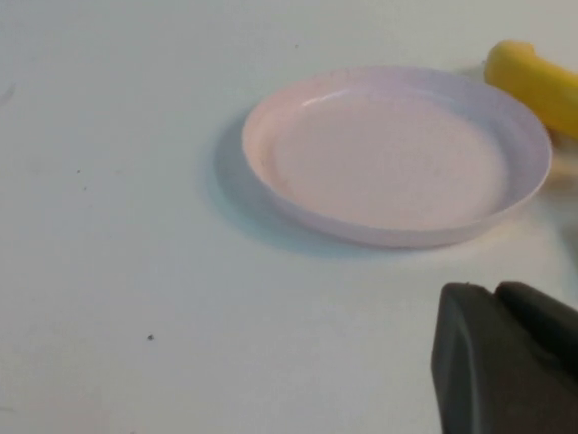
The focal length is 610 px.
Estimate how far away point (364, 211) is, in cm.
35.6
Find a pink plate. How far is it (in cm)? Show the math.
Location: (390, 156)
Endpoints: (246, 156), (550, 156)
Size in the image = 550 − 246 = 304 px
Physical size ≈ 18.0 cm
Distance = focal length × physical size ÷ size in the image = 610 × 18.0 ÷ 304 = 36.1 cm
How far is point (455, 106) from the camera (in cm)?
43.5
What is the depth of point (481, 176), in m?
0.376
